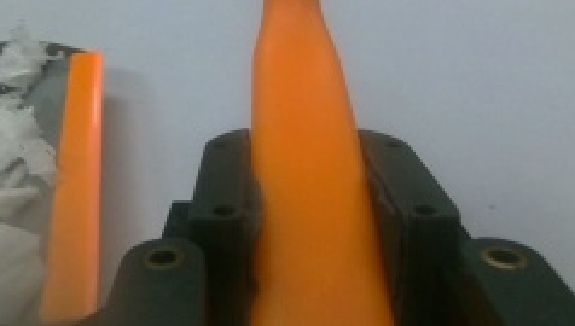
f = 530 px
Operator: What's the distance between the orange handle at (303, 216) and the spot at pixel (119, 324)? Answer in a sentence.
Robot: The segment joining the orange handle at (303, 216) and the spot at pixel (119, 324) has a length of 4.0 cm.
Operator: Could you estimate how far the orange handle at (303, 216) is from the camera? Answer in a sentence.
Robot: From where the picture was taken, the orange handle at (303, 216) is about 9.2 cm away.
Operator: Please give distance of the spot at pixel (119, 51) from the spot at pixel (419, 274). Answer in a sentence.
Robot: Measured in 3D, the distance from the spot at pixel (119, 51) to the spot at pixel (419, 274) is 29.9 cm.
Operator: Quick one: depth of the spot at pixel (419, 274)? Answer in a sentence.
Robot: In camera coordinates, the spot at pixel (419, 274) has a depth of 8.0 cm.
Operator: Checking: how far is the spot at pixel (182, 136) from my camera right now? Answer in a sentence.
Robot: The depth of the spot at pixel (182, 136) is 26.7 cm.
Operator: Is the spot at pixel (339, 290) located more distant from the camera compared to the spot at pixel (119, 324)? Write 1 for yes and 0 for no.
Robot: 1
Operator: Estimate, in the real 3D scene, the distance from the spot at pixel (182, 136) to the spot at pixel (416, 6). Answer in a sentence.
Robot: From the spot at pixel (182, 136) to the spot at pixel (416, 6) it is 16.6 cm.
